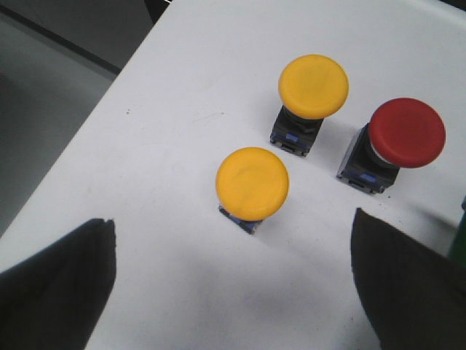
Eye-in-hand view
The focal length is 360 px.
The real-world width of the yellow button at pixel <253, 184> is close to 3.7 centimeters.
